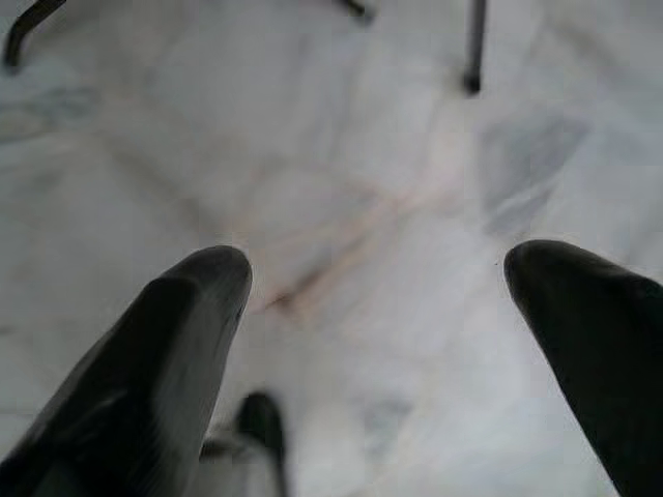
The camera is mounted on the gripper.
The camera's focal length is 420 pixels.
The spot at pixel (645, 32) and the spot at pixel (449, 208): distance, in centimeters?
Roughly 56.9 centimeters.
Which is the far one, the spot at pixel (449, 208) or the spot at pixel (185, 123)?
I think the spot at pixel (185, 123).
Please estimate how far the spot at pixel (183, 37) lies from the spot at pixel (433, 472). [centimeters]
Around 91.1 centimeters, point to point.
